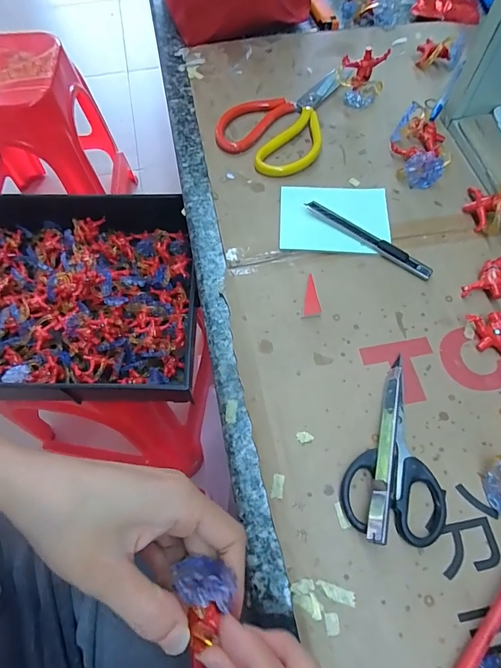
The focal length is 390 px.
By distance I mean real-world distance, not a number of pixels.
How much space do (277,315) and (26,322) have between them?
415mm

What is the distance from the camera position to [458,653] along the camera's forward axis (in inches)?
8.79

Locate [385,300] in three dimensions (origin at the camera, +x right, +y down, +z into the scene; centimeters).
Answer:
(11.4, -2.8, 32.6)

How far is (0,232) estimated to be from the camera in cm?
66.2

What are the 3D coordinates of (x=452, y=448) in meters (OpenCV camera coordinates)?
(0.145, 0.082, 0.277)

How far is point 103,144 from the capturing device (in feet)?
4.409

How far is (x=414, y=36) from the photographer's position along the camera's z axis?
50.4 centimetres

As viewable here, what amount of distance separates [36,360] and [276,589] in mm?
461

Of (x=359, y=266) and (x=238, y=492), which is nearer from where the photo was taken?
(x=238, y=492)

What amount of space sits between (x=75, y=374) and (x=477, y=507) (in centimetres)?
46.0

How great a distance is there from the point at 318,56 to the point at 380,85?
0.364 ft

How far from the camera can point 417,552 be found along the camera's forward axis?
247 mm

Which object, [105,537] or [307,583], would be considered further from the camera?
[307,583]

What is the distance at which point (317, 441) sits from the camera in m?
0.276

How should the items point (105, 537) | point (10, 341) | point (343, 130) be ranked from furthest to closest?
point (10, 341) > point (343, 130) > point (105, 537)

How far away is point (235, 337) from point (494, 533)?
0.222 m

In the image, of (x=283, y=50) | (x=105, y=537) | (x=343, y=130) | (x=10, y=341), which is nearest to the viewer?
(x=105, y=537)

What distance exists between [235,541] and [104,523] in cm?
7.0

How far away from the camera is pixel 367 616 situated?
9.15 inches

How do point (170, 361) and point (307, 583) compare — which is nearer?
point (307, 583)

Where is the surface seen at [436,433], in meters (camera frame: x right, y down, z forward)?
(0.135, 0.072, 0.281)

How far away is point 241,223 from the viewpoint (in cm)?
36.4

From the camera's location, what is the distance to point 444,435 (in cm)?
28.0
